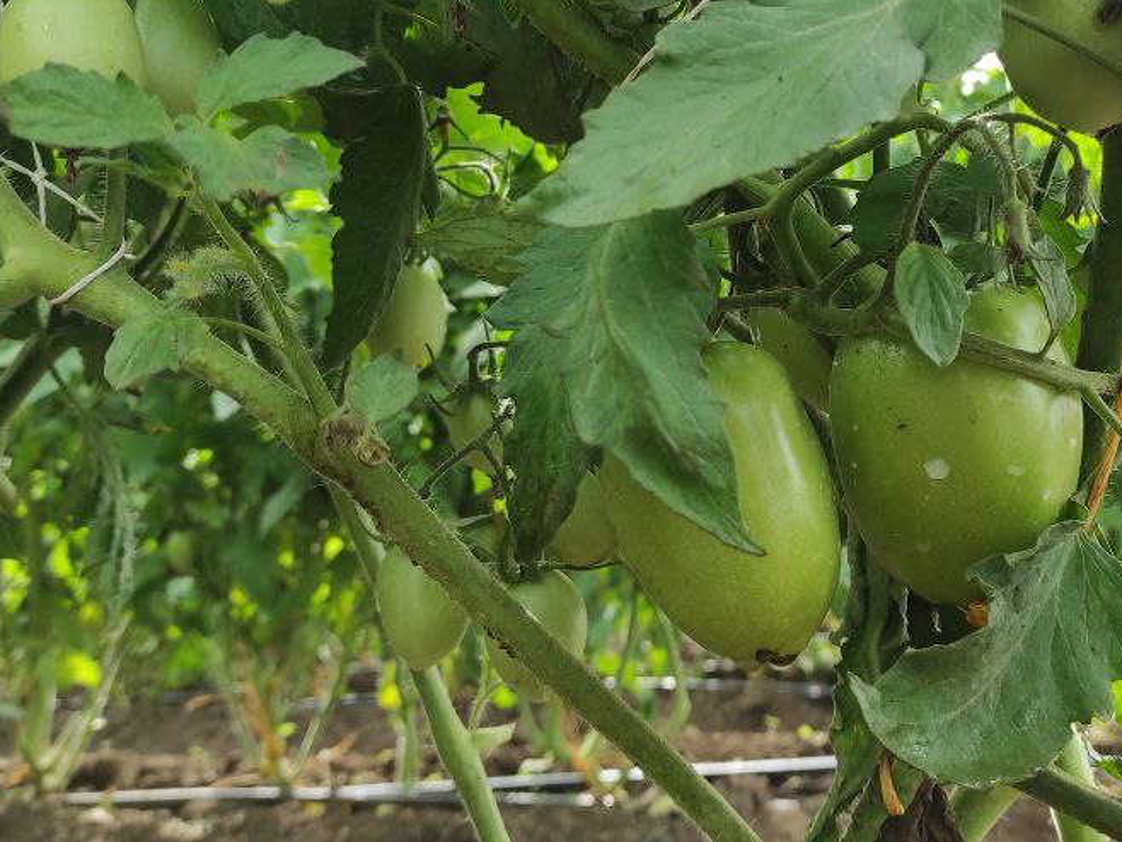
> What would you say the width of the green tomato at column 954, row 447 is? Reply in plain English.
A gripper closing on the green tomato at column 954, row 447 needs an opening of about 0.061 m.
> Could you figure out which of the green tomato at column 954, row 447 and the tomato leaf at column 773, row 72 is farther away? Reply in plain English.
Of the green tomato at column 954, row 447 and the tomato leaf at column 773, row 72, the camera is farther from the green tomato.
